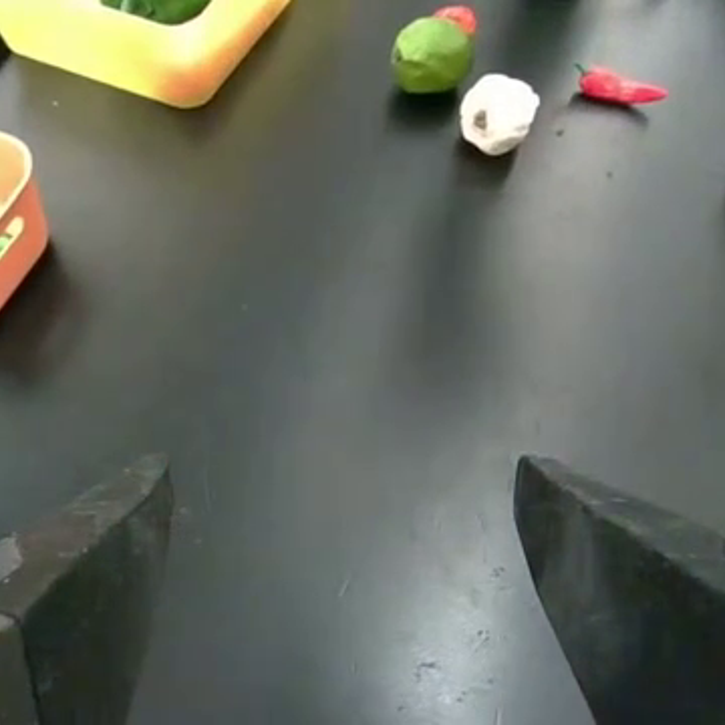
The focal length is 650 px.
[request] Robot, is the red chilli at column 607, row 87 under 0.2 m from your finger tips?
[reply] No
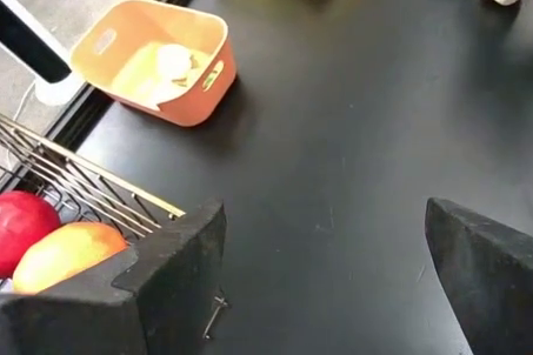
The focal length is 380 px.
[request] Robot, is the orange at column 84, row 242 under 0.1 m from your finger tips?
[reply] No
